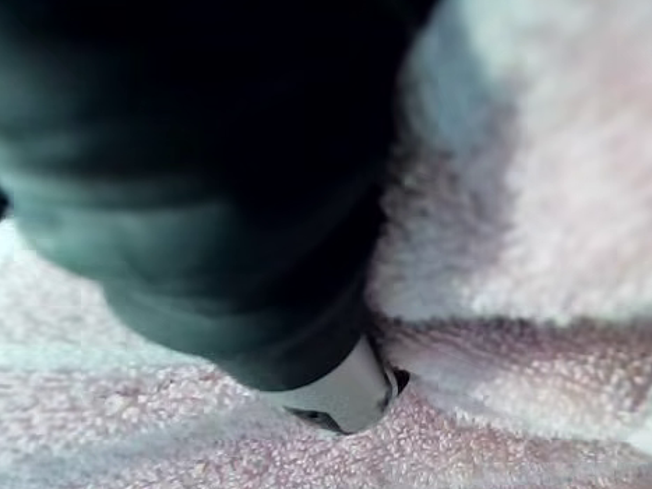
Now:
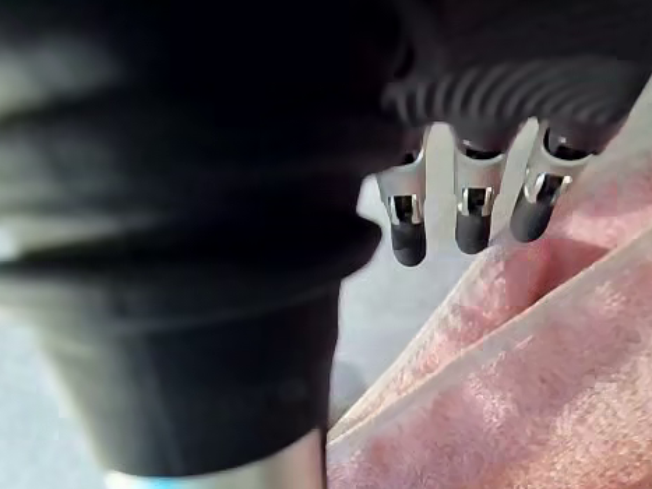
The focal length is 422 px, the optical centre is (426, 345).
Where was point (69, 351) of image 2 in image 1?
moved
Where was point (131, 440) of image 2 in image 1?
moved
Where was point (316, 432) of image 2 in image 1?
on the gripper
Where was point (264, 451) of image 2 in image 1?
on the gripper
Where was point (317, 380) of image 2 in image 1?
on the gripper
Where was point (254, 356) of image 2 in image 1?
on the gripper
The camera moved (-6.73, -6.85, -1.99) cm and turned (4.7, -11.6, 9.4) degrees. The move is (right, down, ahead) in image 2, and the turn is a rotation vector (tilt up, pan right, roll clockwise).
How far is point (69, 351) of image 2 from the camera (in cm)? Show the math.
In image 1: it moved, so can't triangulate
Depth by eye ≈ 5.5 cm
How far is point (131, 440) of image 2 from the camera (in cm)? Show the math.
In image 1: it moved, so can't triangulate
Depth by eye ≈ 6.1 cm
